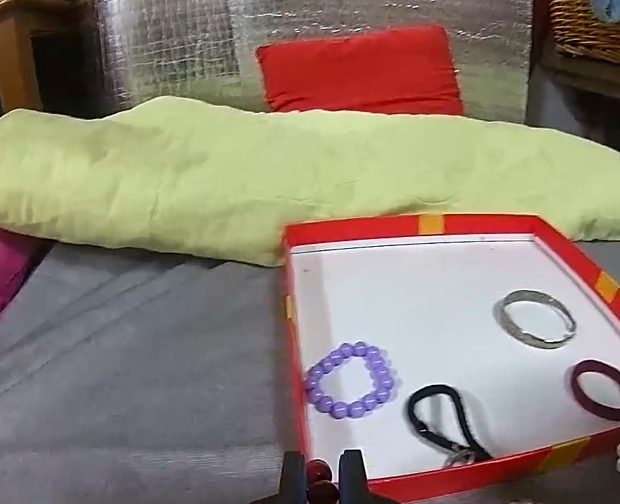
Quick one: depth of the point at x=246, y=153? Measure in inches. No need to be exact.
~16 in.
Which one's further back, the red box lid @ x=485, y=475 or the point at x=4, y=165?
The point at x=4, y=165.
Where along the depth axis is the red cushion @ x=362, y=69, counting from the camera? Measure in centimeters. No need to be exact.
~84 cm.
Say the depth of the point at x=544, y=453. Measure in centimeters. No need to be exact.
~17 cm.
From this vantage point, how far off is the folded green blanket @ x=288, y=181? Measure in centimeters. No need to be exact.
~39 cm.
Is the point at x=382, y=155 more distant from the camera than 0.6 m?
No.
